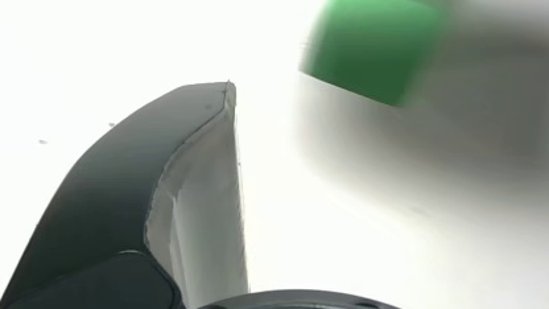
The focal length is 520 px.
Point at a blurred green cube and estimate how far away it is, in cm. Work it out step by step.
Pixel: (375, 33)
Endpoints: (323, 10), (431, 51)
Size in pixels = √((431 − 323)² + (51 − 10)²) = 116 px
Real size ≈ 4.0 cm
Depth = focal length × real size / size in pixels = 520 × 4.0 / 116 = 17.9 cm
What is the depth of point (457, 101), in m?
0.223
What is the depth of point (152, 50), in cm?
26.6
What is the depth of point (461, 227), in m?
0.250
